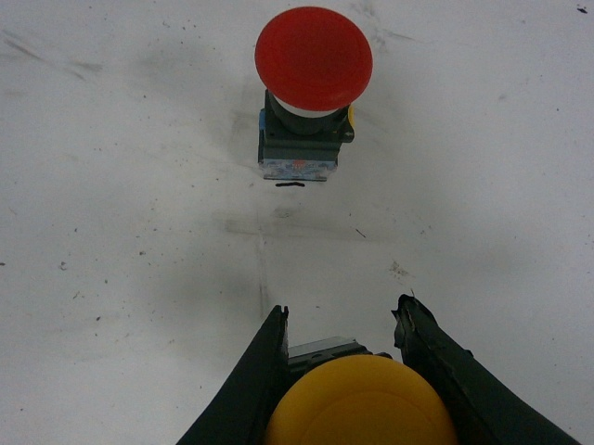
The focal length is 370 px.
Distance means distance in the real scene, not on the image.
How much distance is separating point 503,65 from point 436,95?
5.0 centimetres

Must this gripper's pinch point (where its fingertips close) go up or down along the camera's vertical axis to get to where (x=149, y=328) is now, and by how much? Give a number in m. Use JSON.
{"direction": "down", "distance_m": 0.022}

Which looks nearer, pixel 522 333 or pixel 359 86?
pixel 359 86

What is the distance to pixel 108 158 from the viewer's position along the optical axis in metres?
0.180

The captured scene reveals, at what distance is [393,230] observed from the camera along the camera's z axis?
0.185m

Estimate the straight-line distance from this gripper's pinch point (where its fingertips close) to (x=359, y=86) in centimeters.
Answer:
7.1

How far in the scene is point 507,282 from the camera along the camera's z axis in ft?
0.605

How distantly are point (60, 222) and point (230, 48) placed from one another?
0.409ft

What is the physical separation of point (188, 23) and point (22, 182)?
0.119m

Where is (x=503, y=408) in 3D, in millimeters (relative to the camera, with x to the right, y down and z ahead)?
(35, 31, 62)

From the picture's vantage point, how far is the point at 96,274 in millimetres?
166

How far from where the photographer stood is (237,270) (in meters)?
0.173

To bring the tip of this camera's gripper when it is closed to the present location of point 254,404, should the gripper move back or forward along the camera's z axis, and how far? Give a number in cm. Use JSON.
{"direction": "back", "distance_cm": 3.6}

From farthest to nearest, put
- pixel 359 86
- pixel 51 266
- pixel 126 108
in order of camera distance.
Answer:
pixel 126 108 > pixel 51 266 > pixel 359 86

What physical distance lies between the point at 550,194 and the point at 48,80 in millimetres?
271

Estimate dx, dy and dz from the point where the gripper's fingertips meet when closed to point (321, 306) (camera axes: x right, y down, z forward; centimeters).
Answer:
(0.3, 1.4, 7.2)

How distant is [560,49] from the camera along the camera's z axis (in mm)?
225

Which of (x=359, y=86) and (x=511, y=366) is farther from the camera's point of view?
(x=511, y=366)

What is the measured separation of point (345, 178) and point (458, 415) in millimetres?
136

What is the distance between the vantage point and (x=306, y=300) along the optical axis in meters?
0.172

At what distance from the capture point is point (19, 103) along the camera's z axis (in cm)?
18.2

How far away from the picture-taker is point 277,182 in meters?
0.185

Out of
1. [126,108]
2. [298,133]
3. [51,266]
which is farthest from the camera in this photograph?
[126,108]

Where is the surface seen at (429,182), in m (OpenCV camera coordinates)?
(0.069, -0.024, 0.193)

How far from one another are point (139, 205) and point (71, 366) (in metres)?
0.076

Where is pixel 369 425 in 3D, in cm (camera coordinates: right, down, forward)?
(1.3, 3.6, 6.6)

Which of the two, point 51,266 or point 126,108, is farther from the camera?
point 126,108
